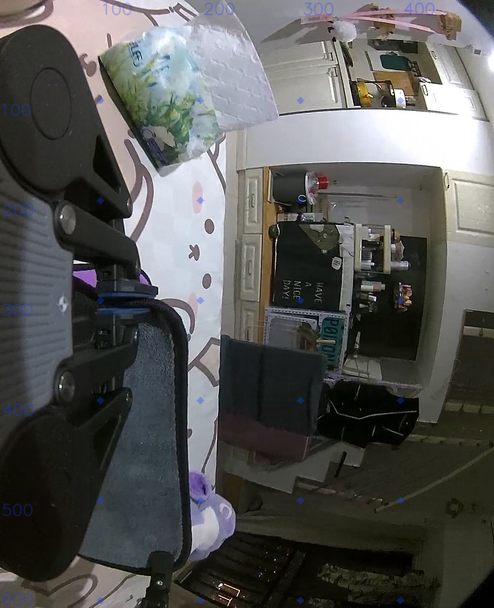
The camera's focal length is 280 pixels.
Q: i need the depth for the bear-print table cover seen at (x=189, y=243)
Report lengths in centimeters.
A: 40.7 cm
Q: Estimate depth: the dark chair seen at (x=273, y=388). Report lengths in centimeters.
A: 110.9 cm
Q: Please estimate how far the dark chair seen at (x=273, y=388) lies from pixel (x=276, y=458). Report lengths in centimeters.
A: 135.3 cm
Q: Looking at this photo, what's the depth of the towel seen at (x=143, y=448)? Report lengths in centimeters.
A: 18.5 cm
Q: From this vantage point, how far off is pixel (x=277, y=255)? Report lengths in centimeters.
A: 200.8 cm
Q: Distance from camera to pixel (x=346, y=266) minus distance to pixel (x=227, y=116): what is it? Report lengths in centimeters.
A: 149.1 cm
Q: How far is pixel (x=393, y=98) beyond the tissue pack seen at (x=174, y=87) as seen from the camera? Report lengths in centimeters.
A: 113.7 cm
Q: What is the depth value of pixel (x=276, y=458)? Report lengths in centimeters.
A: 205.2 cm
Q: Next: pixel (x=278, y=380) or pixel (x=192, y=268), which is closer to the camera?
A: Pixel (x=192, y=268)
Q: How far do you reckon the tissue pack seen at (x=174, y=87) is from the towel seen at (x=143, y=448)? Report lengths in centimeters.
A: 33.5 cm
